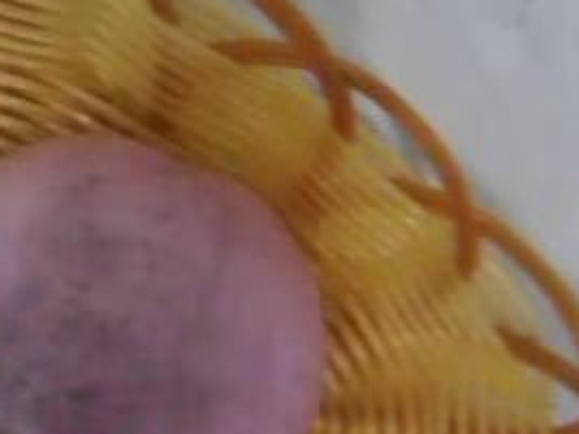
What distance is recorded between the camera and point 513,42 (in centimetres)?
18.1

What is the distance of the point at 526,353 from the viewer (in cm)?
15.6

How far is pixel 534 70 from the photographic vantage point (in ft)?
0.597

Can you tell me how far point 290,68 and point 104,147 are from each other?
0.029 m

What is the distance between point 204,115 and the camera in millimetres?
158

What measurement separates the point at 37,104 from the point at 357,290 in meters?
0.056

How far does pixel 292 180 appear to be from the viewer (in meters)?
0.160

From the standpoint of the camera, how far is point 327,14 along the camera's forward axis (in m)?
0.178

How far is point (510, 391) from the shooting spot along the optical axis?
159mm

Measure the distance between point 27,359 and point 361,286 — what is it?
52 mm

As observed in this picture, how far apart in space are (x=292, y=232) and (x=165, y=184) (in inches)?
0.97

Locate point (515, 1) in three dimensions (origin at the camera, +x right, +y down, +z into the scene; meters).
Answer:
(0.035, -0.034, 0.180)

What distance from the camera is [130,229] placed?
14.4cm

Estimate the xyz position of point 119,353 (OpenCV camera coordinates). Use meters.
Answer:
(-0.022, 0.018, 0.141)

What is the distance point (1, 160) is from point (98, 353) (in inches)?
1.37

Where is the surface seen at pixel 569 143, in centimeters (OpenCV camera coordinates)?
(4.5, -1.2, 18.4)

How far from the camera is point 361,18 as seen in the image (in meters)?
0.178
